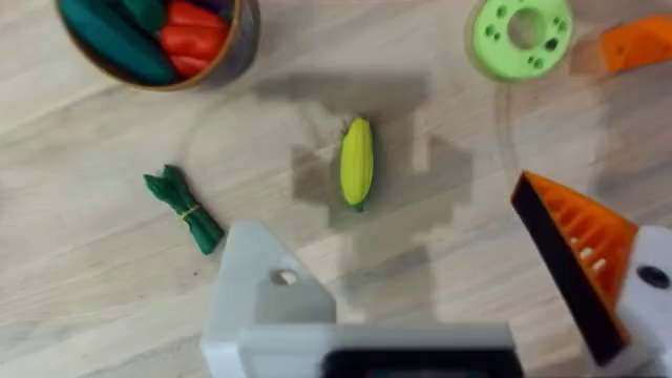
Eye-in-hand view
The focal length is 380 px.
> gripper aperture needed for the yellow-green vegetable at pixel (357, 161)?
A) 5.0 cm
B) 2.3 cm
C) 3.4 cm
C) 3.4 cm
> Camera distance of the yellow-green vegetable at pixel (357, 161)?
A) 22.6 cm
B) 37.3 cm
B) 37.3 cm
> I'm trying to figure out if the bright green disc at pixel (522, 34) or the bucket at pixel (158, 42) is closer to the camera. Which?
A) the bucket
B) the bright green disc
A) the bucket
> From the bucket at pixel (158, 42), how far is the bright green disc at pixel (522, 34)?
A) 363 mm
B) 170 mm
A) 363 mm
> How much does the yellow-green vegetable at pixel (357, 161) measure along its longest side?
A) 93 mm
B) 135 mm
A) 93 mm
